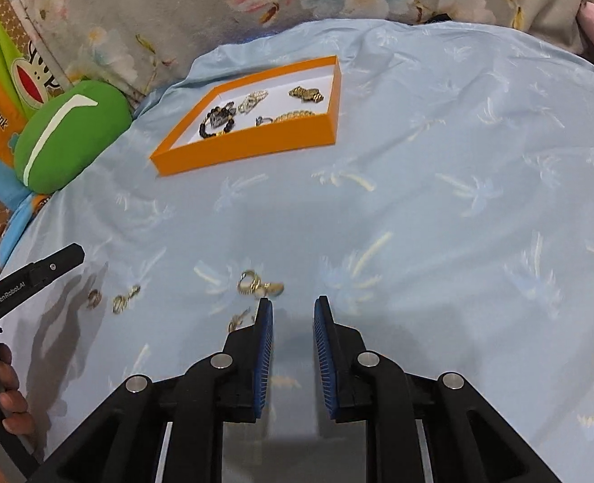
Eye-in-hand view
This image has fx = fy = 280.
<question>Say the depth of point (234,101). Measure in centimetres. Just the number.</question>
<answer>39.7</answer>
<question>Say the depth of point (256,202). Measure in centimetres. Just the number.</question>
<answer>21.3</answer>
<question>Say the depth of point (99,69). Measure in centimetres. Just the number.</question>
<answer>48.3</answer>
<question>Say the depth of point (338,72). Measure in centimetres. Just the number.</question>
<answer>31.1</answer>
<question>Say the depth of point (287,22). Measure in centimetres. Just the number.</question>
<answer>43.2</answer>
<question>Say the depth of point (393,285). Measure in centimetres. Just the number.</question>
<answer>13.6</answer>
